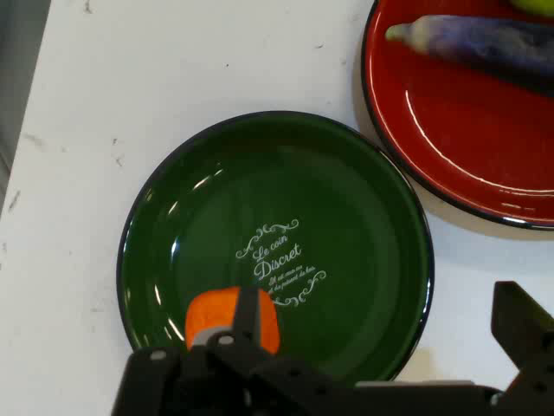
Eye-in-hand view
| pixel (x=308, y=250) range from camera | 39.0 centimeters. |
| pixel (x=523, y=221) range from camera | 33.1 centimeters. |
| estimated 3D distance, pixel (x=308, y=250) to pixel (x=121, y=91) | 21.7 centimeters. |
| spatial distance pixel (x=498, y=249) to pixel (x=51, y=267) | 34.4 centimeters. |
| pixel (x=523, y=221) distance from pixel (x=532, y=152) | 6.5 centimeters. |
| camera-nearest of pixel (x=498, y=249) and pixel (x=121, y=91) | Pixel (x=498, y=249). |
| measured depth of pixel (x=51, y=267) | 43.1 centimeters. |
